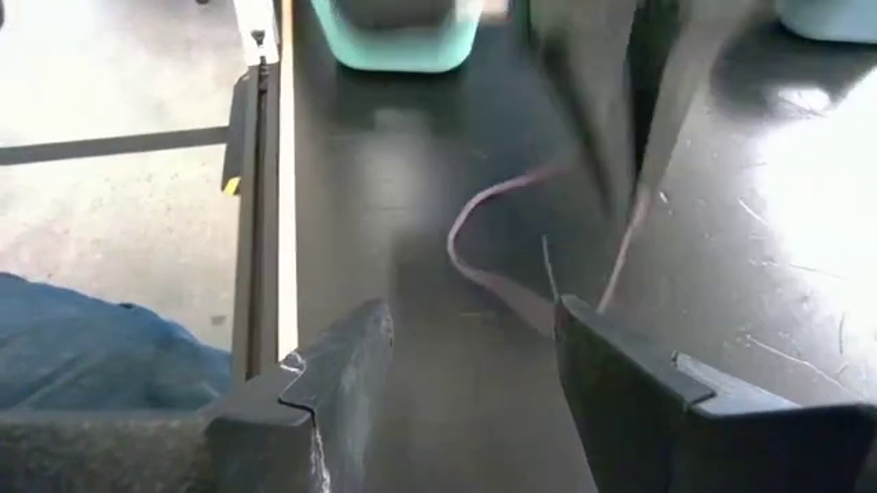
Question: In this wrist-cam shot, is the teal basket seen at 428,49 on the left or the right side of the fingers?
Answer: left

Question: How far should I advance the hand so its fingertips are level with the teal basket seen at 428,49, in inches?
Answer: 7.3 inches

